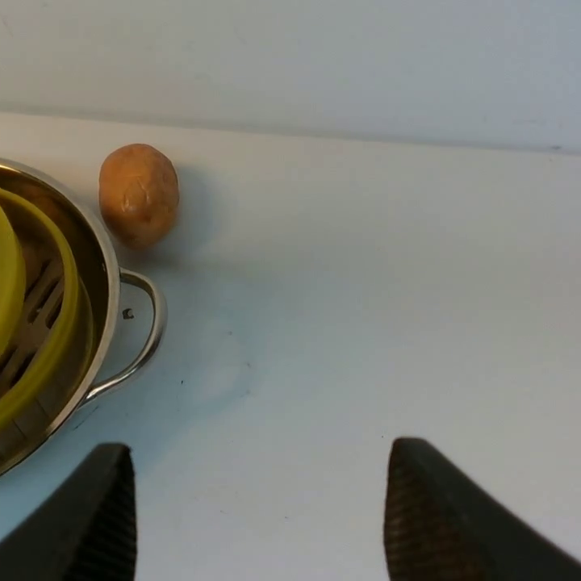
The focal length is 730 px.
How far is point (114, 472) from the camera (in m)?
0.102
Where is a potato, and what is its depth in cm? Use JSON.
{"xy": [140, 196], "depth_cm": 54.0}
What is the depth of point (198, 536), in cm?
46.3
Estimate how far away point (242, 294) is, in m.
0.559
